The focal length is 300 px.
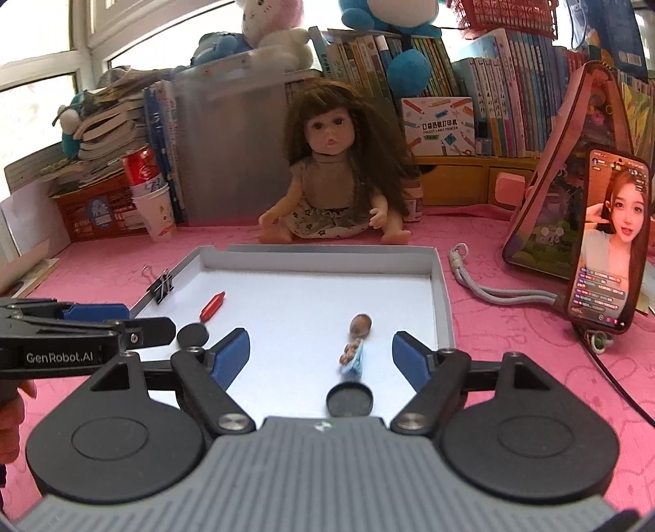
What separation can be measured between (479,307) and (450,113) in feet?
1.041

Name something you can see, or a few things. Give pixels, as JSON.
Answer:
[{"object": "window", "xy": [49, 44]}]

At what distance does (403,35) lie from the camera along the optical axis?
0.411 meters

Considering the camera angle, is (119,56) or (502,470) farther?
(119,56)

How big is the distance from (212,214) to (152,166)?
0.149m

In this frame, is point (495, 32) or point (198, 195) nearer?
point (495, 32)

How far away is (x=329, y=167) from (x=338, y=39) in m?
0.262

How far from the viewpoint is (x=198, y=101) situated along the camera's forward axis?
0.482 meters

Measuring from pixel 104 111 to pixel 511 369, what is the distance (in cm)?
72.6

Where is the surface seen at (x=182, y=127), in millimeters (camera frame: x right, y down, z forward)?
(-271, -257, 504)

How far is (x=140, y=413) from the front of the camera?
0.052 meters

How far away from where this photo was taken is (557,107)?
0.381m

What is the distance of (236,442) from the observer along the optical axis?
49 millimetres

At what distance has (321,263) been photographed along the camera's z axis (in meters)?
0.357

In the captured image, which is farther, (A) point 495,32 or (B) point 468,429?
(A) point 495,32

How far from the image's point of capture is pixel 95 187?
0.546 meters

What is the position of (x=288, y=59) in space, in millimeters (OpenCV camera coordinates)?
(-60, -348, 443)

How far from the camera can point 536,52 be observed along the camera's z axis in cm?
33.9
